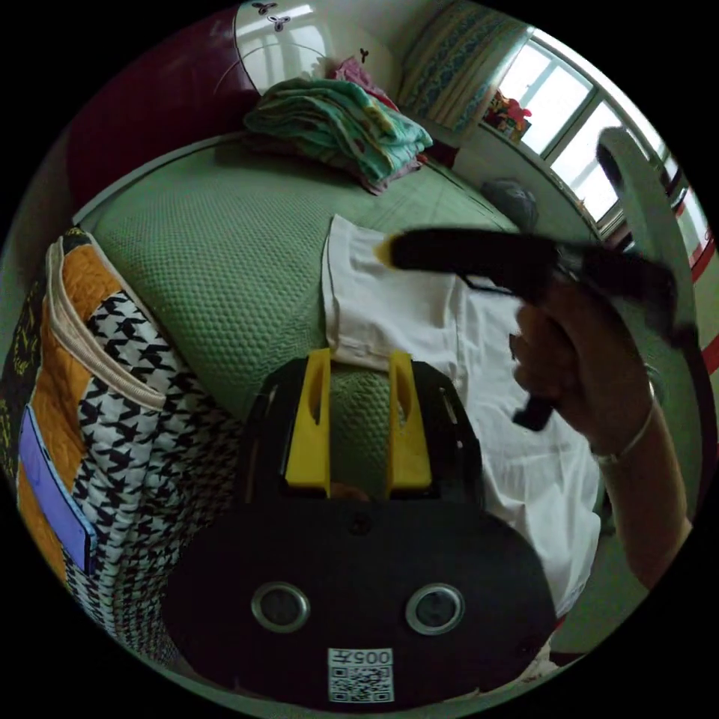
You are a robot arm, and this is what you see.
true distance point (196, 231) to point (222, 226) = 3.0 cm
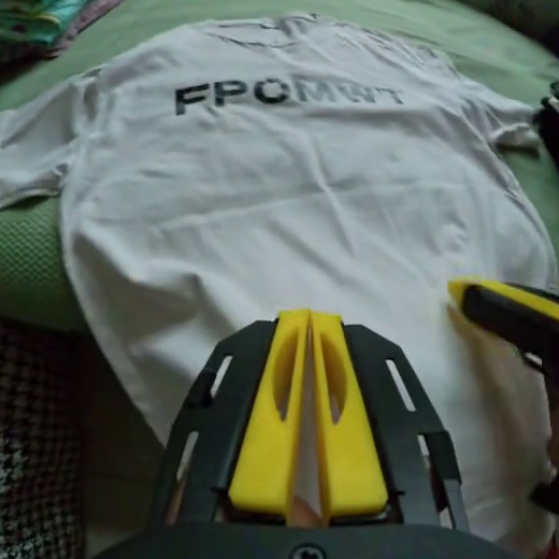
true distance point (66, 262) to point (162, 112) = 18.7 cm
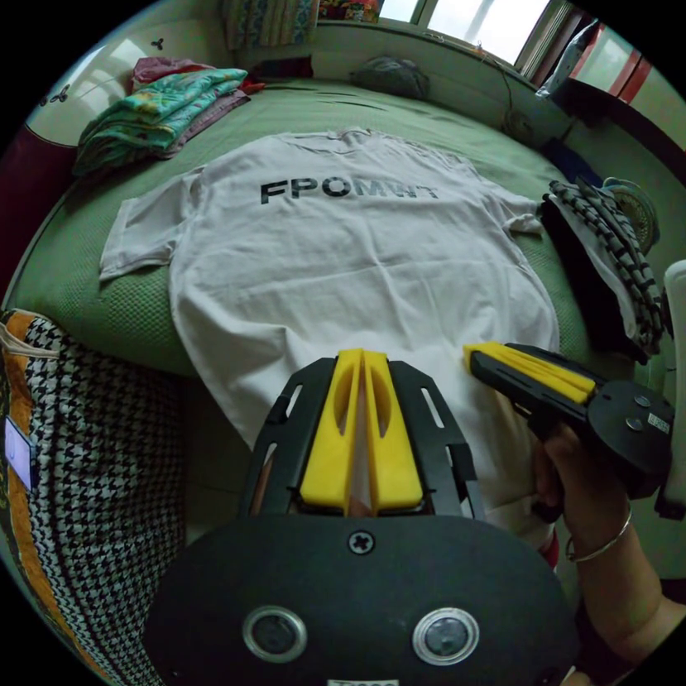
true distance point (380, 318) to point (414, 298) = 4.9 cm
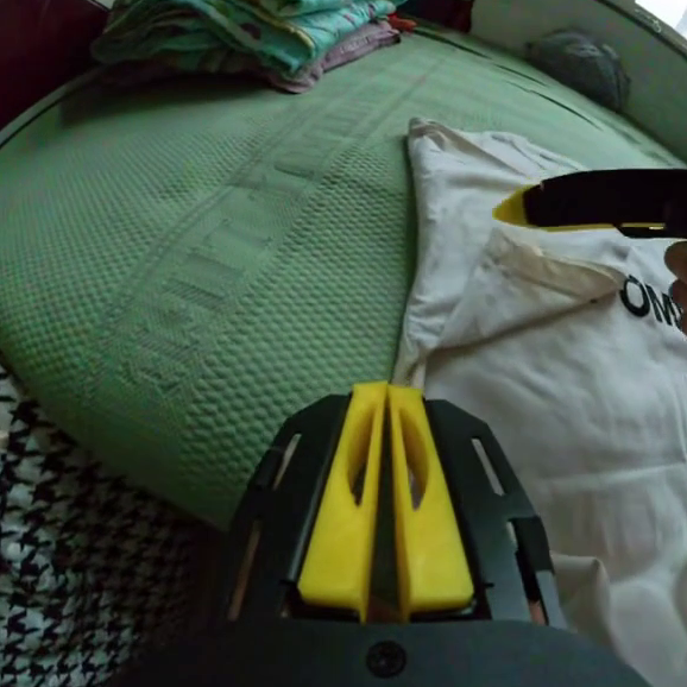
true distance point (505, 582) to point (300, 328) = 16.2 cm
